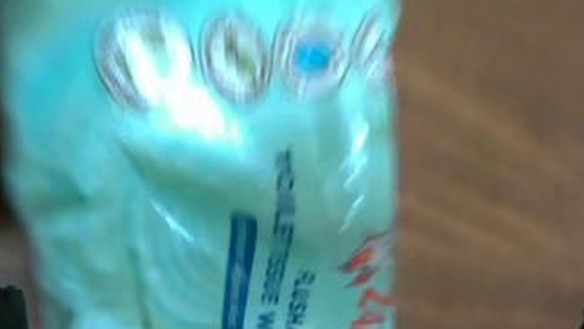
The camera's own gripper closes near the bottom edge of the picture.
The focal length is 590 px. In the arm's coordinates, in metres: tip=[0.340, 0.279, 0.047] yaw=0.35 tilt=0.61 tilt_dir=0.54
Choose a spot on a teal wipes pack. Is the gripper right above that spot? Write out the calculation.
Teal wipes pack: at (200, 148)
Spot straight below the gripper: (173, 196)
Gap right in the picture ≈ -0.005 m (measured parallel to the ground, though from here the point appears right of the landing spot)
Gap up in the picture ≈ 0.022 m
Picture right, in the arm's axes = (cos(yaw), sin(yaw)) = (cos(0.35), sin(0.35)) = (0.939, 0.343)
Picture up, in the arm's axes = (-sin(yaw), cos(yaw)) = (-0.343, 0.939)
Move = gap right * picture right + gap up * picture up = -0.005 * (0.939, 0.343) + 0.022 * (-0.343, 0.939) = (-0.012, 0.019) m
New position = tip + move = (0.340, 0.279) + (-0.012, 0.019) = (0.328, 0.298) m
Length of the move = sqrt((-0.012)^2 + 0.019^2) = 0.022 m
Lined up (within 0.02 m)? 0.022 >= 0.02, so no
